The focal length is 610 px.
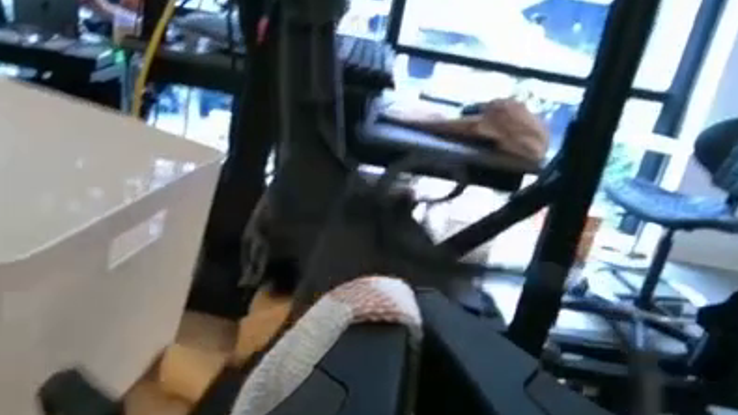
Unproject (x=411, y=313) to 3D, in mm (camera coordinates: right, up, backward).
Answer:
(6, -16, -93)

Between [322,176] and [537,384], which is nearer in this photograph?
[537,384]

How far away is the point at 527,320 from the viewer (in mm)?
634

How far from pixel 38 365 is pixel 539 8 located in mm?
3255

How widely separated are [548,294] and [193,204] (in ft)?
1.190

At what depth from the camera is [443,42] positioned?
327.4 cm

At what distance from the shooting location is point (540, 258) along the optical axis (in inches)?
24.58

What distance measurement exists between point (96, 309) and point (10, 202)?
28.1cm

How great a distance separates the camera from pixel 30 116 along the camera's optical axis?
1.942ft

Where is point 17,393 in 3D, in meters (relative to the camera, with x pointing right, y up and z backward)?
(-0.224, -0.119, -0.369)

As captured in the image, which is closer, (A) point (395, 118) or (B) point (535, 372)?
(B) point (535, 372)

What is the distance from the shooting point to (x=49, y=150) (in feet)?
1.960

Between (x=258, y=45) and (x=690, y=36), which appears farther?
(x=690, y=36)

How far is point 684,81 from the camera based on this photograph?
3.203m

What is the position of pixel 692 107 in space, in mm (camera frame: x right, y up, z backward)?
(1652, 512, -3194)

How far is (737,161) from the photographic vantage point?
244.5cm

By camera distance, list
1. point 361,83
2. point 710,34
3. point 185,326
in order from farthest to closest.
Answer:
point 710,34 > point 361,83 > point 185,326

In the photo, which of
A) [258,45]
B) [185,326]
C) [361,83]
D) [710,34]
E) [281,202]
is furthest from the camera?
[710,34]

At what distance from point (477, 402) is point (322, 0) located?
413 millimetres

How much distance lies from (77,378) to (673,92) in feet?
11.496

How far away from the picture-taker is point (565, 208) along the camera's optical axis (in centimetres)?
60.7

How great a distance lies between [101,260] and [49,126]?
262mm

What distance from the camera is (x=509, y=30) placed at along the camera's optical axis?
3258 mm
